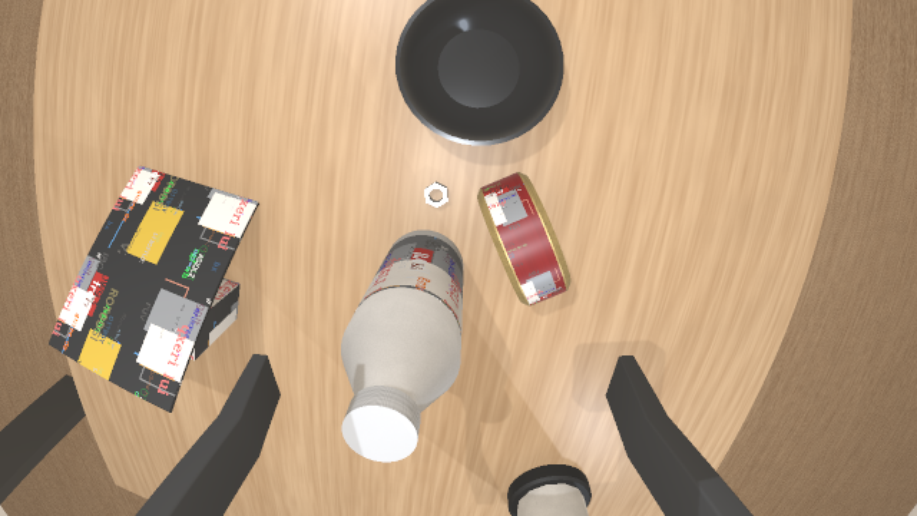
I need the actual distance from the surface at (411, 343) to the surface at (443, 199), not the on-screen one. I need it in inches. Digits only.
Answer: 6
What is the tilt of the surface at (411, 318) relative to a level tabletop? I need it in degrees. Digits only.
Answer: 65
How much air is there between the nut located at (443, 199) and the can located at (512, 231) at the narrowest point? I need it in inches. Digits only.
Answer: 1
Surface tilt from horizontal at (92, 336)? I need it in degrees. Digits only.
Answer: 45
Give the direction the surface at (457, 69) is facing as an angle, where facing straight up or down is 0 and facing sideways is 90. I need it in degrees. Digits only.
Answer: 0
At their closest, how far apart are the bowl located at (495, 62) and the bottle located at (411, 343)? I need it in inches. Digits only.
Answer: 3
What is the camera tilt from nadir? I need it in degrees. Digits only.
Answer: 19
